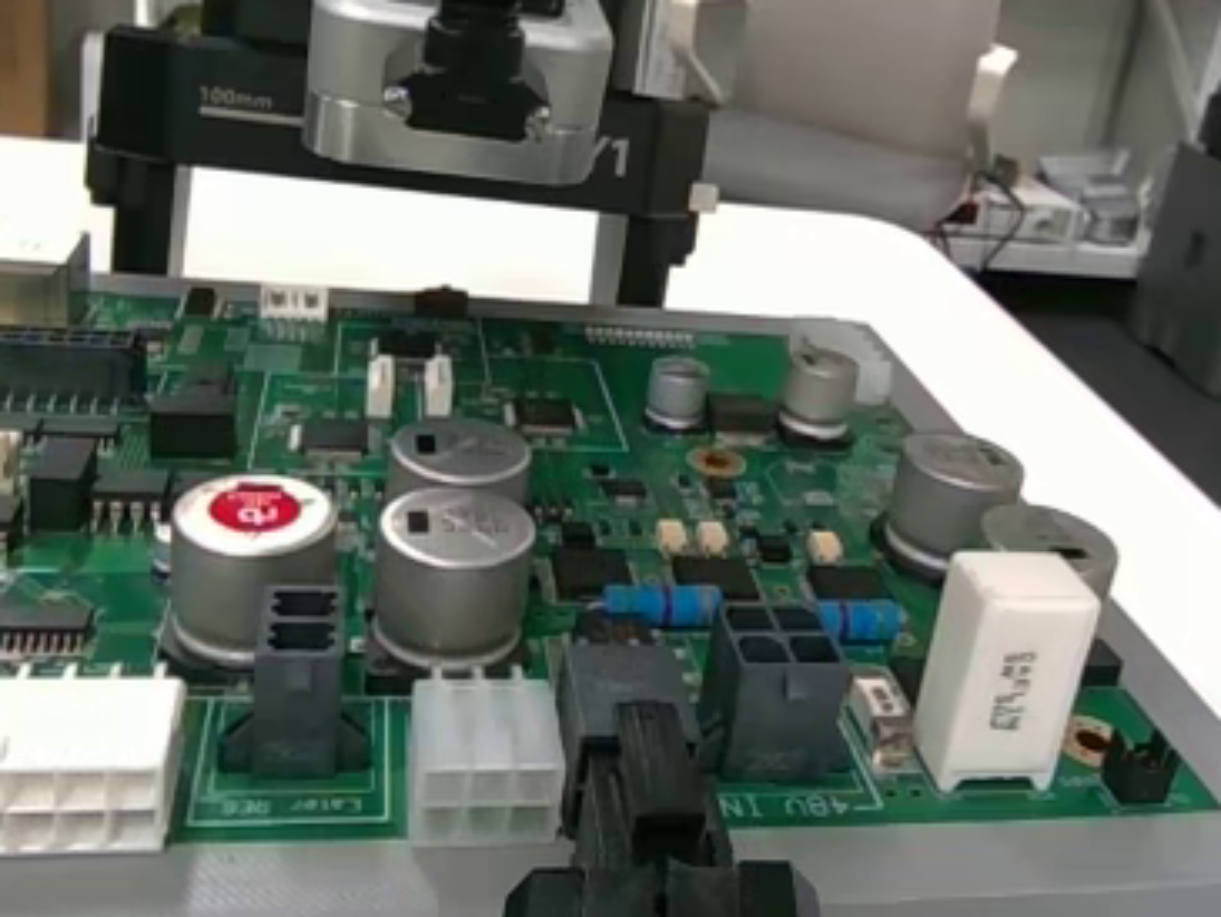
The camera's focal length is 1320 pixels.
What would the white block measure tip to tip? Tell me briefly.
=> The estimate for the length of the white block is 2.6 cm.
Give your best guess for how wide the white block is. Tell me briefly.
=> The span of the white block from edge to edge is 1.6 cm.
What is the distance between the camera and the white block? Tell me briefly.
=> In camera coordinates, the white block has a depth of 14.1 cm.
